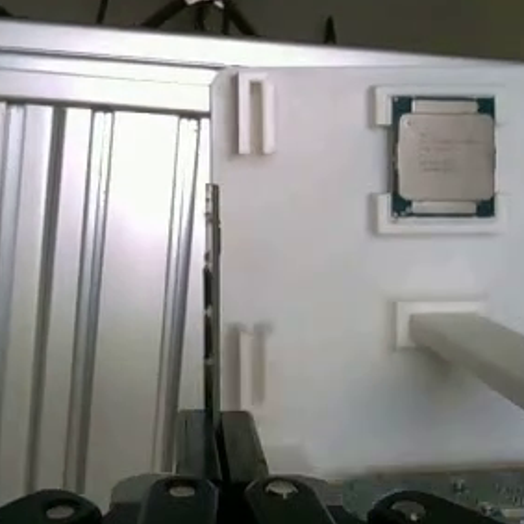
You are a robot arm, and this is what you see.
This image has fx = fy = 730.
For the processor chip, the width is 44mm.
